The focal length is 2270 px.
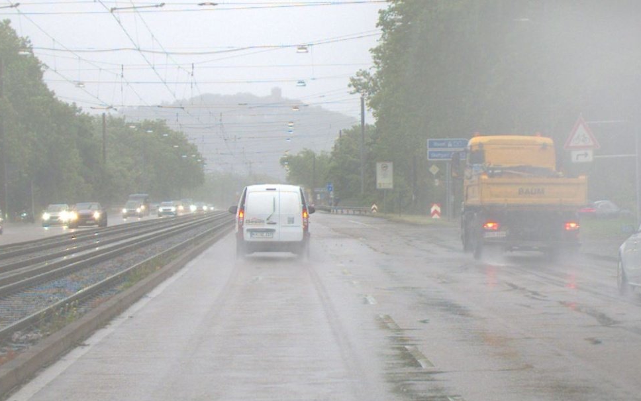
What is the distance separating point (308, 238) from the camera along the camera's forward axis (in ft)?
172

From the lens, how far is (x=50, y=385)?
18130 millimetres

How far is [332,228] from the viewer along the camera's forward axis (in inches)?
2082

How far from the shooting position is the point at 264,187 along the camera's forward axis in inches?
2068

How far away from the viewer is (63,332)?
2342 centimetres

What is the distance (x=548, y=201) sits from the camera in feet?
172
